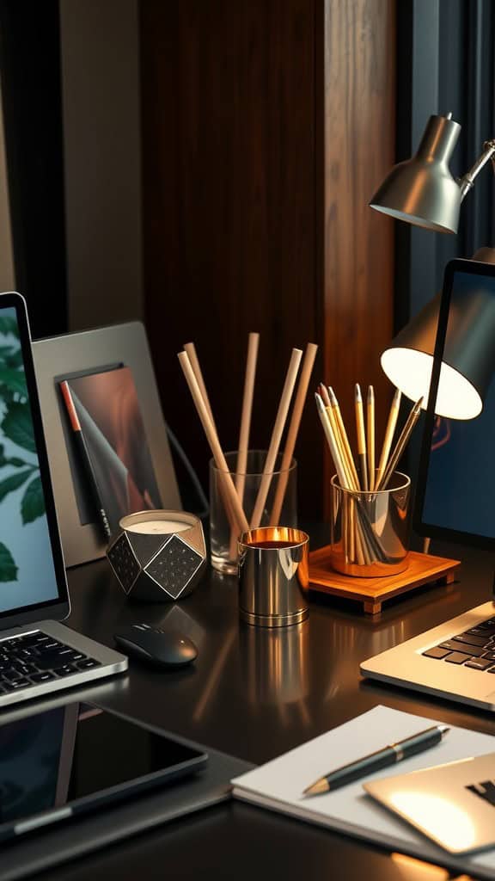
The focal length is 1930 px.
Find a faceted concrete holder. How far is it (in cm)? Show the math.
Pixel: (158, 555)
Edge pixels: (114, 573), (204, 536)
Span in the image = sqrt((204 - 114)^2 + (573 - 536)^2) = 97 px
Physical span ≈ 8.0 cm
Distance from the camera = focal length * physical span / span in the image = 1930 * 8.0 / 97 = 159.2 cm
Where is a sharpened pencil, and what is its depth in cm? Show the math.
Pixel: (369, 435)
Edge pixels: (369, 386), (371, 489)
Span in the image = sqrt((371 - 369)^2 + (489 - 386)^2) = 103 px
Physical span ≈ 8.7 cm
Distance from the camera = focal length * physical span / span in the image = 1930 * 8.7 / 103 = 163.0 cm
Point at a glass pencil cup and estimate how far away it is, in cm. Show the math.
Pixel: (249, 498)
Edge pixels: (211, 564), (281, 454)
Span in the image = sqrt((281 - 211)^2 + (564 - 454)^2) = 130 px
Physical span ≈ 11.4 cm
Distance from the camera = focal length * physical span / span in the image = 1930 * 11.4 / 130 = 169.2 cm
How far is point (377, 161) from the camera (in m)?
1.850
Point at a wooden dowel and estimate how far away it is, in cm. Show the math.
Pixel: (245, 428)
Edge pixels: (233, 558), (253, 333)
Span in the image = sqrt((253 - 233)^2 + (558 - 333)^2) = 226 px
Physical span ≈ 20.0 cm
Distance from the camera = focal length * physical span / span in the image = 1930 * 20.0 / 226 = 170.8 cm
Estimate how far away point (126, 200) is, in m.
2.005
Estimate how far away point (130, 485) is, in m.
1.733
